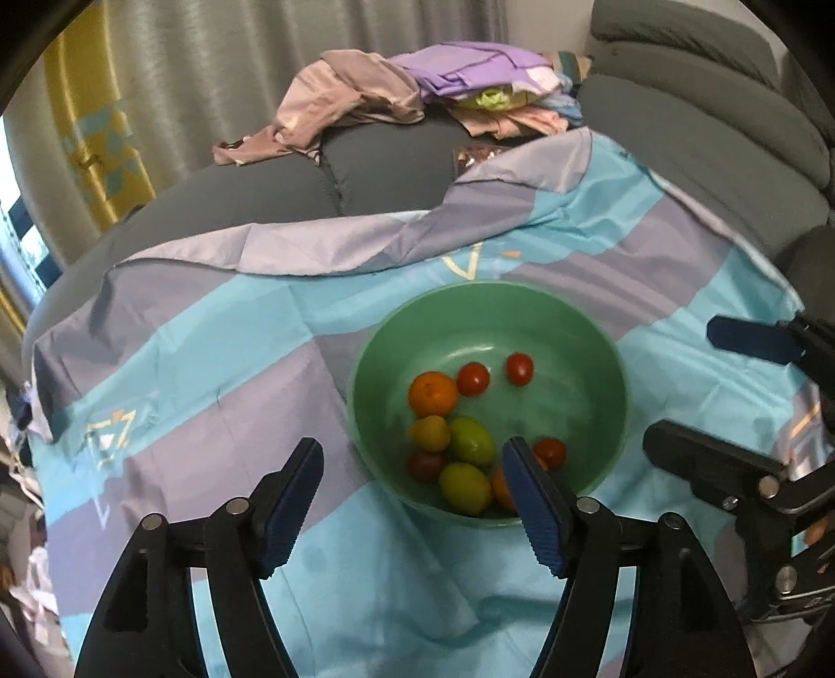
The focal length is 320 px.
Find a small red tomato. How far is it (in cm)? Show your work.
Pixel: (474, 377)
Edges: (473, 361), (473, 396)
Size in the image = 396 - 361 = 35 px
Physical size: about 3.0 cm
Depth = focal length * physical size / size in the image = 320 * 3.0 / 35 = 27.4 cm
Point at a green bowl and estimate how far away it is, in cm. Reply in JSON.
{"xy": [575, 399], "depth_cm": 26.3}
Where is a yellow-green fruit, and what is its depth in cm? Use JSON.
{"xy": [465, 486], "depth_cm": 21.1}
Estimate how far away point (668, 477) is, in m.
0.196
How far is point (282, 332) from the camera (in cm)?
37.7
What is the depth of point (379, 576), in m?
0.188
